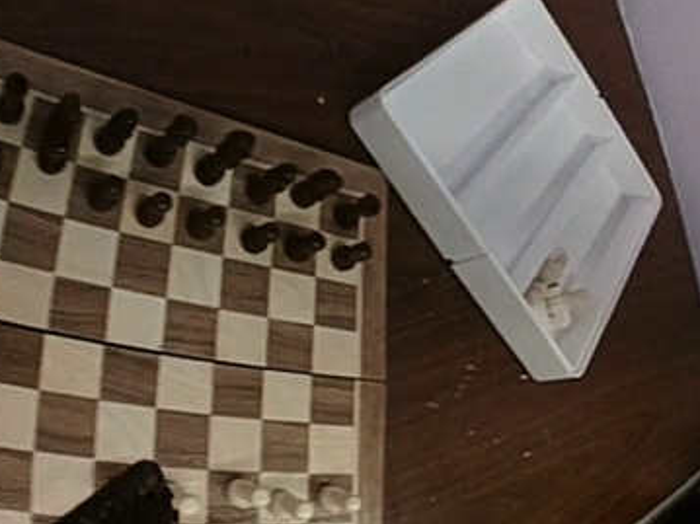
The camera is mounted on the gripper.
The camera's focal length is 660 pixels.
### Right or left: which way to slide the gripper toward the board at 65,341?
Should be left.

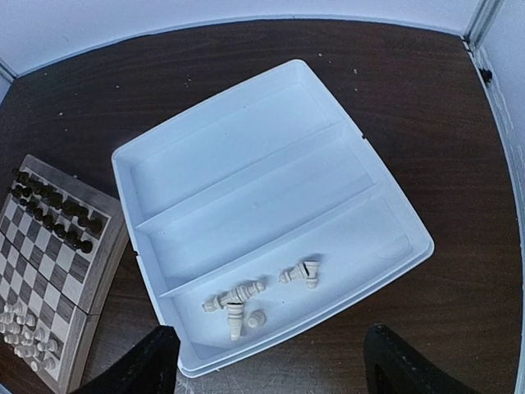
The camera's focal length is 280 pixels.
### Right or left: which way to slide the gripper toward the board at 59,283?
Should be left.

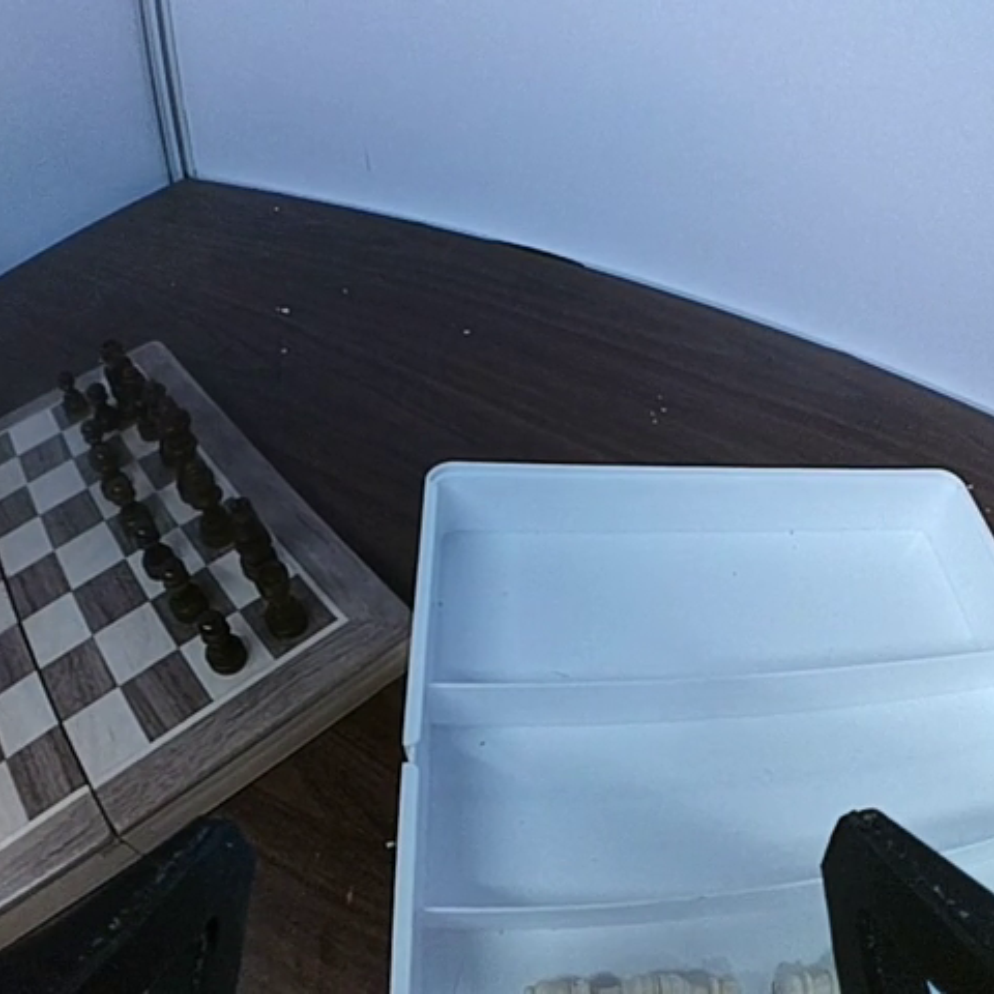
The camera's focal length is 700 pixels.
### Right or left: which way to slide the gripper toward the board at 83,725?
Should be left.

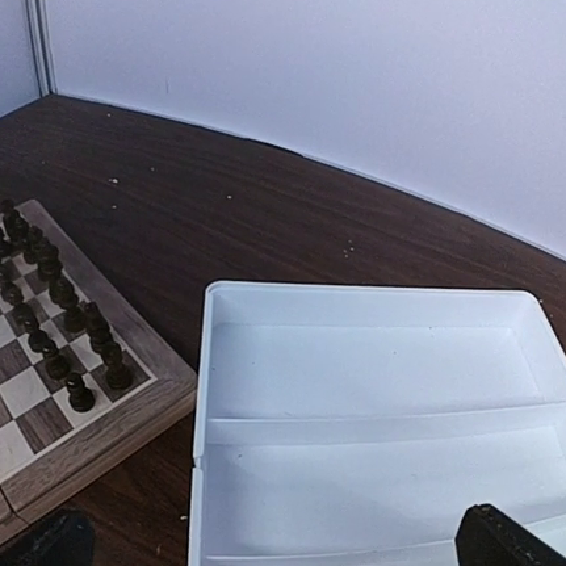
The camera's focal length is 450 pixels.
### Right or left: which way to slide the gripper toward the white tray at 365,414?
Should be right.

